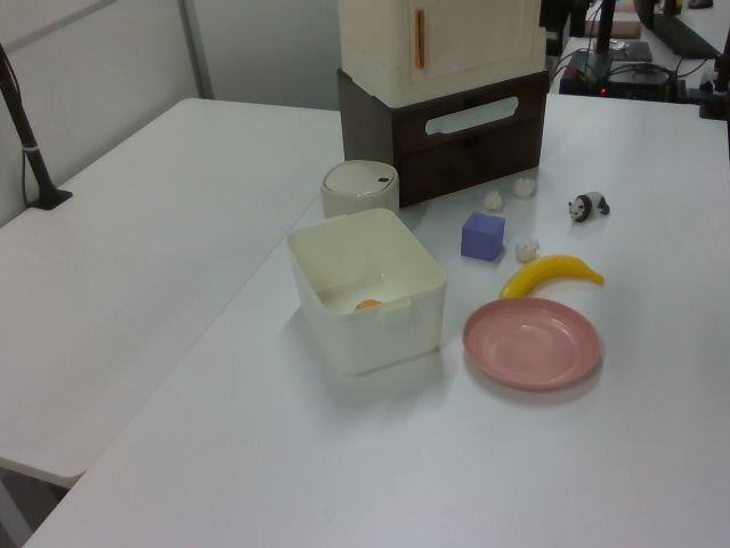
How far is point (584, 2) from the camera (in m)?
1.01
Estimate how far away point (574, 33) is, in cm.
105.1
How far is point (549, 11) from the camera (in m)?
0.97
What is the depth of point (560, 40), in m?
0.97
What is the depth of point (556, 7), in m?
0.93
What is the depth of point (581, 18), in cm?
103.4
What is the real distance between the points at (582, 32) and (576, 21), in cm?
1.9
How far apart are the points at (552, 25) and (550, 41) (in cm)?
3.4
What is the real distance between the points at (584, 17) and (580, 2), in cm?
2.2
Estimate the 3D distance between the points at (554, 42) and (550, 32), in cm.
1.6
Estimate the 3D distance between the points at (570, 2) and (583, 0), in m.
0.07
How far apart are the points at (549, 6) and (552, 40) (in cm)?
5.2
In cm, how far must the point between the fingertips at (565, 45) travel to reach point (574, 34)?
4.3
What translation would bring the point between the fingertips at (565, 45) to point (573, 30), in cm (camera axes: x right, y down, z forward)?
1.9, -3.1, 2.5
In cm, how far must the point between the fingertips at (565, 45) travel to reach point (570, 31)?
4.4
